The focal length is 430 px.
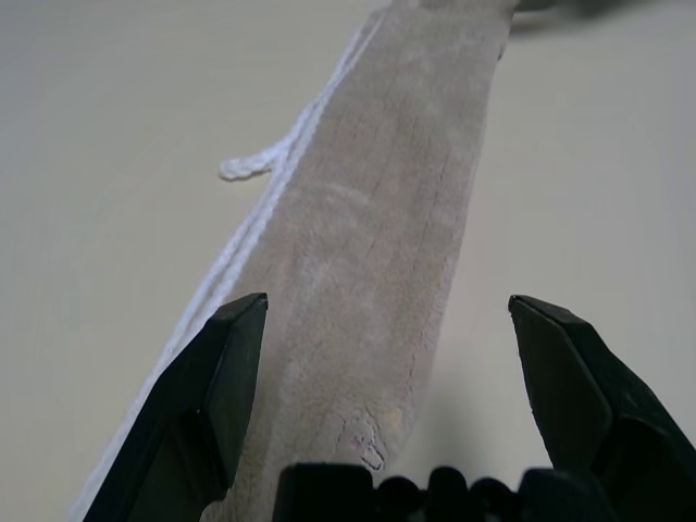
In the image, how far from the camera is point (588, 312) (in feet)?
0.630

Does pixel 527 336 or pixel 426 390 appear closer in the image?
pixel 527 336

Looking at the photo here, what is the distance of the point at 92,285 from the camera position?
21.9cm

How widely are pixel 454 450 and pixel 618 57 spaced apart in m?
0.298

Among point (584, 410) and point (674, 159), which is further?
point (674, 159)

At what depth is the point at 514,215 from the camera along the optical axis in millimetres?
230

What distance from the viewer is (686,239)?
0.684ft

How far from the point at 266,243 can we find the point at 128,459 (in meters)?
0.142

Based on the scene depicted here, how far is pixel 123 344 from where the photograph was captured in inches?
7.79

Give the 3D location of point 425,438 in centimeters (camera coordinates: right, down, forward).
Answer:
(3.1, 6.9, 16.9)

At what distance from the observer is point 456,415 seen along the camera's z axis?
0.173 m

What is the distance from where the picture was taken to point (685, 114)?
26.2 cm

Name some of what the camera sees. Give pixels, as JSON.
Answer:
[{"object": "towel", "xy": [375, 250]}]

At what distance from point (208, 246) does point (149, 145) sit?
105 millimetres

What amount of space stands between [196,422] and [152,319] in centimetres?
14.8

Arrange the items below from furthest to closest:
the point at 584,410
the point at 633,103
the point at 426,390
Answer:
the point at 633,103 → the point at 426,390 → the point at 584,410

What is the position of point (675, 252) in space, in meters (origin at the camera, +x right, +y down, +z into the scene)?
(0.158, -0.006, 0.205)

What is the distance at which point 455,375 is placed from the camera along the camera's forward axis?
0.599ft
